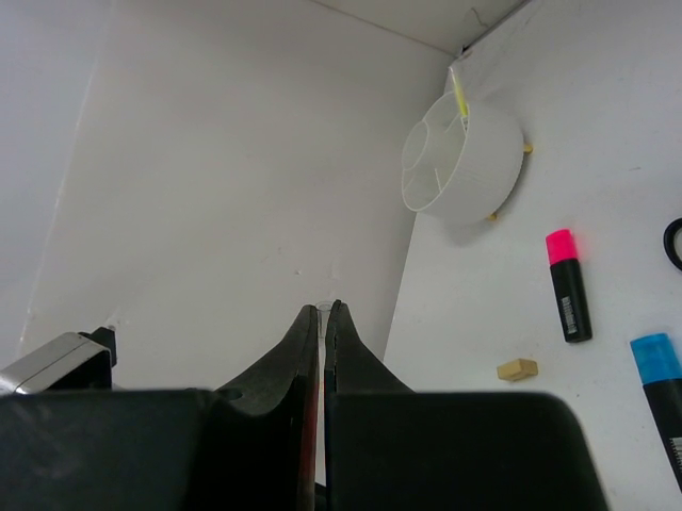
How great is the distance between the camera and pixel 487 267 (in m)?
0.509

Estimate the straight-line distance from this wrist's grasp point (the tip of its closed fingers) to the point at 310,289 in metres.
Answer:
0.565

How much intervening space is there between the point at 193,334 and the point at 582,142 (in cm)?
58.5

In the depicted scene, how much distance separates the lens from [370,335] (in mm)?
728

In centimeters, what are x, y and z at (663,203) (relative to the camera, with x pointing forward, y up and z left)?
(32.1, 4.2, -24.7)

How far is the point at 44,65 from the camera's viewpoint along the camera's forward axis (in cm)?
62.0

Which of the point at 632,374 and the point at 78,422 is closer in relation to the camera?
the point at 78,422

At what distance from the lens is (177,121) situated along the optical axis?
65.5 cm

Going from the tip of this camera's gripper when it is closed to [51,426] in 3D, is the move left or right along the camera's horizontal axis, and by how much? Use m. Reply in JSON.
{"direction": "left", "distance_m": 0.017}

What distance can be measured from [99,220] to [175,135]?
0.173m

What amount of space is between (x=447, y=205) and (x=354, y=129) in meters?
0.311

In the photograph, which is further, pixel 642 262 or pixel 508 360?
pixel 508 360

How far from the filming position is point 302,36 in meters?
0.704

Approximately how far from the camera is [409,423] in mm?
32

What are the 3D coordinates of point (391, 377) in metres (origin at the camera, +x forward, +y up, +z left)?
(0.083, -0.023, -0.010)

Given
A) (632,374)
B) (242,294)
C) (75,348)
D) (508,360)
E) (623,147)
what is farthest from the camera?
(242,294)

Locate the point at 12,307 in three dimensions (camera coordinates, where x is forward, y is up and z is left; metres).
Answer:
(0.610, -0.071, 0.485)

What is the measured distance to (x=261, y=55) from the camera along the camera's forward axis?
687 millimetres

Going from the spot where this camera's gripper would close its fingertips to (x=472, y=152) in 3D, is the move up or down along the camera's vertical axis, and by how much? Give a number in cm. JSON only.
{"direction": "up", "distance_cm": 13.1}

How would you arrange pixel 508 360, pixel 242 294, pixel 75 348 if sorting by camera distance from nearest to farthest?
pixel 75 348, pixel 508 360, pixel 242 294

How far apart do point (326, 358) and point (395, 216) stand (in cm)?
66.7

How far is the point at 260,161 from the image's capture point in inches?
27.09

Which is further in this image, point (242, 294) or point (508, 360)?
point (242, 294)

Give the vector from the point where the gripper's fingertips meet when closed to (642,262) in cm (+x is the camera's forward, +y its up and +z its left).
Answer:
(17.7, 1.6, -24.0)

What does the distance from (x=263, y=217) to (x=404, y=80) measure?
0.353 m

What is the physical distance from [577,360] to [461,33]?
58.8 centimetres

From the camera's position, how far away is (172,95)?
25.68 inches
